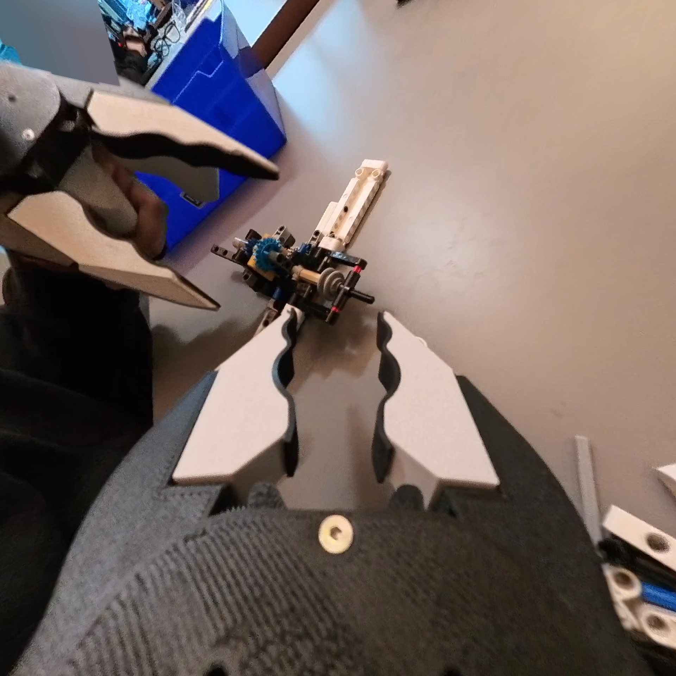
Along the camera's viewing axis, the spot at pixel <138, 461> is 2.6 inches out.
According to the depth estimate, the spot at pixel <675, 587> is 3.4 inches from the camera.
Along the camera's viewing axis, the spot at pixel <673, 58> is 5.6 inches out.
